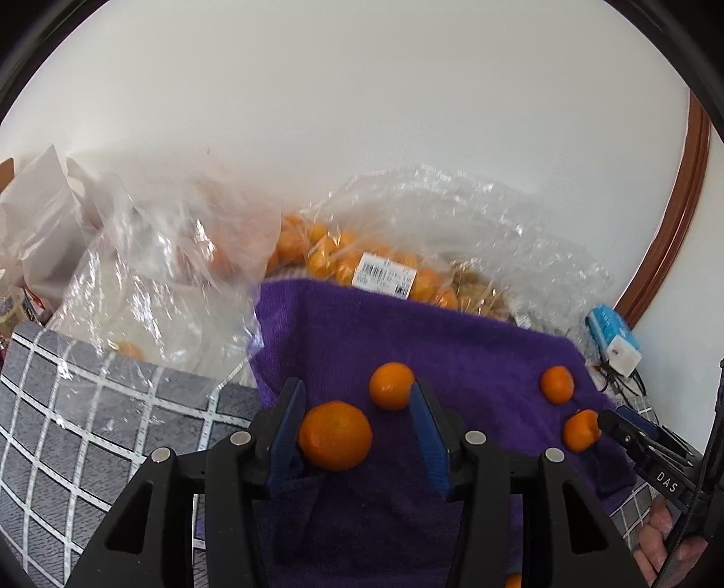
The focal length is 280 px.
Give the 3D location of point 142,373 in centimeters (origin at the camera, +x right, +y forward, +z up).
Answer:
(-14.0, 13.8, -3.9)

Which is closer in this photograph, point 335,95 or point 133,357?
point 133,357

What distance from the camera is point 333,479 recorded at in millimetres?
136

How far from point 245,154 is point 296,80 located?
11.2 cm

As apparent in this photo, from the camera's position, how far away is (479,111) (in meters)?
0.25

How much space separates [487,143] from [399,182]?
148mm

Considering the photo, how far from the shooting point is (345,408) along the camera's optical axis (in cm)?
14.5

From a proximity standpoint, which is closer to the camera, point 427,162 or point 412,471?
point 412,471

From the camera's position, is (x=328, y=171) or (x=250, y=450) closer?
(x=250, y=450)

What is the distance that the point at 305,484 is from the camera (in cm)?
12.1

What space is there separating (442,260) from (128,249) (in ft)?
1.04

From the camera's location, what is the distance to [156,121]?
23.0cm

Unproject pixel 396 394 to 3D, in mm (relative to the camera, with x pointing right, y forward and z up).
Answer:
(25, 171, -52)

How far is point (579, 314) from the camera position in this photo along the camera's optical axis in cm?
34.7

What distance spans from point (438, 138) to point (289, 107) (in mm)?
182

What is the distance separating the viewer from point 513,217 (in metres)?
0.23

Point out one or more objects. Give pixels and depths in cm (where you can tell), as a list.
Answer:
- grey checked cloth (91,407)
- purple towel (453,344): 24.3 cm
- smaller orange (392,386): 17.2 cm

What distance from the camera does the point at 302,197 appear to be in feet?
1.06
